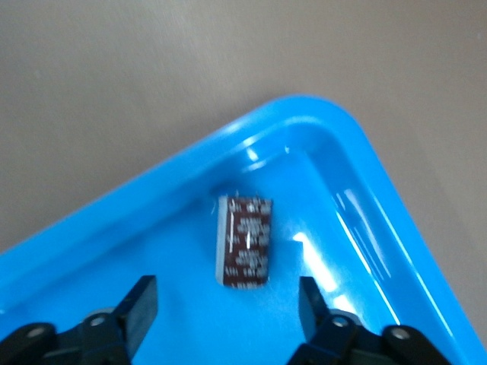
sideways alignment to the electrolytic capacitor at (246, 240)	Right 10 mm.
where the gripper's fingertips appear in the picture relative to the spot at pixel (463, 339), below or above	Above.
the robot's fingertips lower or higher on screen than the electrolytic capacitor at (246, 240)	Lower.
